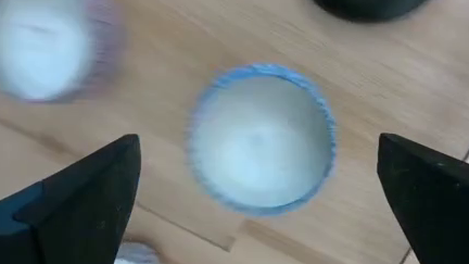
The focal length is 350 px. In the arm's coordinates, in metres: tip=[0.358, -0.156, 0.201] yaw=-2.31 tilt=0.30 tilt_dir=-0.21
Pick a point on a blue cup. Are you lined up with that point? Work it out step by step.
Blue cup: pixel (262, 151)
Spot straight below the gripper: (272, 132)
Error right in the image ≈ -0.003 m
Error up in the image ≈ -0.008 m
Image right, in the arm's axes = (cos(yaw), sin(yaw)) = (cos(-2.31), sin(-2.31)) = (-0.674, -0.739)
Image up, in the arm's axes = (-sin(yaw), cos(yaw)) = (0.739, -0.674)
Move = error right · image right + error up · image up = -0.003 · (-0.674, -0.739) + (-0.008) · (0.739, -0.674) = (-0.004, 0.008) m
New position = tip + move = (0.358, -0.156) + (-0.004, 0.008) = (0.354, -0.148) m
Length of the move = √((-0.004)² + 0.008²) = 0.009 m
Lined up (within 0.02 m)? 0.009 < 0.02, so yes
